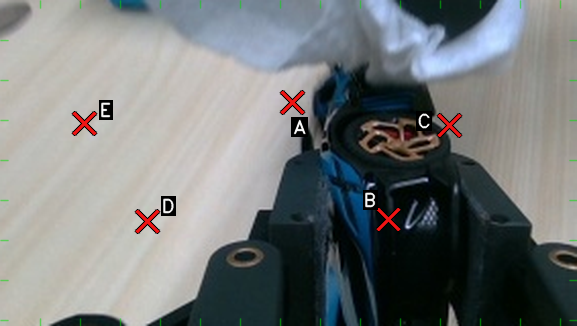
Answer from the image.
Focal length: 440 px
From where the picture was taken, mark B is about 3 inches away.
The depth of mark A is 9 inches.
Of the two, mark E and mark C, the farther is mark E.
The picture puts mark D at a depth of 8 inches.
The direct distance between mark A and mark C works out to 3 inches.
